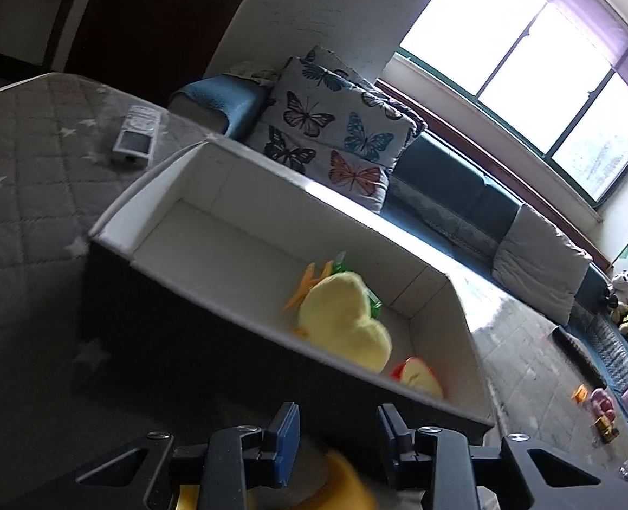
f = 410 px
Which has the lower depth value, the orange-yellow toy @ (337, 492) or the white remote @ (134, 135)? orange-yellow toy
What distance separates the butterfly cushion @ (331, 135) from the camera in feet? 5.2
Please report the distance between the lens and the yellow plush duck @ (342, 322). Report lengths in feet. 0.9
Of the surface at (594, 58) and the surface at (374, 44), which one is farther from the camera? surface at (594, 58)
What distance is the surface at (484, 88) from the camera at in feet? 7.9
